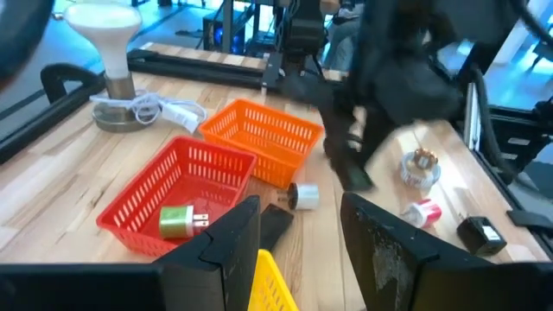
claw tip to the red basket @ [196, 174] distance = 303 millimeters.
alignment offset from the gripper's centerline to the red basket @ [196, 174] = Left by 124 millimeters, down by 97 millimeters.
